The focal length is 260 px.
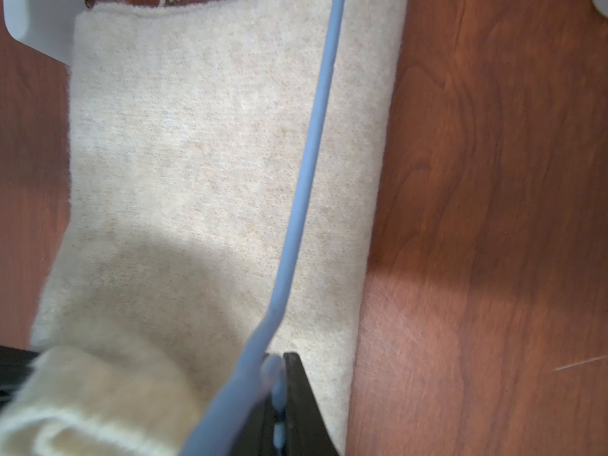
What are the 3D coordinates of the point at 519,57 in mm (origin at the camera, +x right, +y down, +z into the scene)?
(105, -78, 135)

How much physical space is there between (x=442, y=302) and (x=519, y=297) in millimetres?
35

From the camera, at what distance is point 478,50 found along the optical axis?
0.456 ft

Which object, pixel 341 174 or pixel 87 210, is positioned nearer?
pixel 341 174

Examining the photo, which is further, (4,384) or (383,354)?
(383,354)

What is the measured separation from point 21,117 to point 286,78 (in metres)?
0.329

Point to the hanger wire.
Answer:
(308,158)

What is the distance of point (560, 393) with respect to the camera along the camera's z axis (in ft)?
0.464

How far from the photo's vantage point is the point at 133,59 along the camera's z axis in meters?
0.151

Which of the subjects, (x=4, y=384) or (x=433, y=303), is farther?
(x=433, y=303)

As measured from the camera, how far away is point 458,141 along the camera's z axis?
0.144 metres

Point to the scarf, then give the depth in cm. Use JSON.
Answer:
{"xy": [205, 158], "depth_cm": 14.3}

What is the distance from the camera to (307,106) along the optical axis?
0.135 meters

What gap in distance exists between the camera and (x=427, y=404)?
15.9cm

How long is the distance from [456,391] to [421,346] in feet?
0.093

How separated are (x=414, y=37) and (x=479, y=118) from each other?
0.054m

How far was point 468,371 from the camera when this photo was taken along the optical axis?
0.152m

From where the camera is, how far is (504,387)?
0.485 ft

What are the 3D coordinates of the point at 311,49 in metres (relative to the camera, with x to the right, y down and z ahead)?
(0.003, -0.085, 0.130)
